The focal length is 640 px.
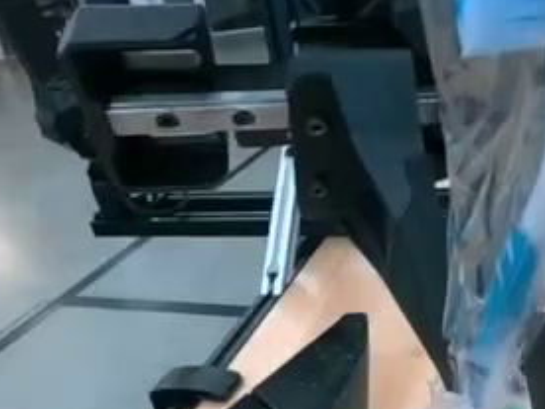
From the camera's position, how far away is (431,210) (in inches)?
5.55

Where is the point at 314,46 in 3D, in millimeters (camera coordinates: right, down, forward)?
(11, -40, 163)

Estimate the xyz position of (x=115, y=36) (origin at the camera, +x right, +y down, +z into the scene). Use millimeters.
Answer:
(-37, -41, 166)

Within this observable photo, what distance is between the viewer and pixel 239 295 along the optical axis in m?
2.276

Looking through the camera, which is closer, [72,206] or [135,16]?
[135,16]

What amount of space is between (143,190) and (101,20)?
0.055 meters

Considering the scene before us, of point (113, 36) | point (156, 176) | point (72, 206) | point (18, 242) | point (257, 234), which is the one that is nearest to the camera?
point (113, 36)

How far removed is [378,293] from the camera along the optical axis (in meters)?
0.510

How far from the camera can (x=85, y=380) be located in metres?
1.991

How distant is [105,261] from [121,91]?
266.2 centimetres

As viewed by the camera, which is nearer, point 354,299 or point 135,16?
point 135,16

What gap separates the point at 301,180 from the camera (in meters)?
0.178

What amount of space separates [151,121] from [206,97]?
0.053 feet

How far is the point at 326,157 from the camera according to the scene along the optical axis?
170 millimetres

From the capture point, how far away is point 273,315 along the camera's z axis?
1.698ft

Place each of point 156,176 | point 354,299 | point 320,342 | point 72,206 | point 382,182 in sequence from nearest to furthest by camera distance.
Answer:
1. point 320,342
2. point 382,182
3. point 156,176
4. point 354,299
5. point 72,206

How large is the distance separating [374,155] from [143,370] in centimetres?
193.6

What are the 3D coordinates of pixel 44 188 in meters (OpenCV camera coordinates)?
(-1.245, -0.083, 3.823)

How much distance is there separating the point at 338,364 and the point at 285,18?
504 mm

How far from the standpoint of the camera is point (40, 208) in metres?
3.547

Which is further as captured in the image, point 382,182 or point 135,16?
point 135,16

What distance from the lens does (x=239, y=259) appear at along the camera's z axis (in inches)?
99.90

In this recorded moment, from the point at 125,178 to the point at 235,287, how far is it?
2.166 m
